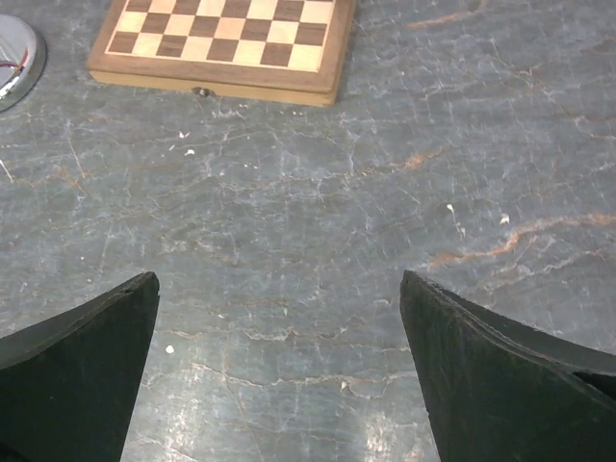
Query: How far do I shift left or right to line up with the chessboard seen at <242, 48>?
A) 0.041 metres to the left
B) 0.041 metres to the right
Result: A
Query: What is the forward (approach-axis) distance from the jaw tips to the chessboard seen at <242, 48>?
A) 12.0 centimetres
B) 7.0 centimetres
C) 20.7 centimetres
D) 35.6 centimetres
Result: D
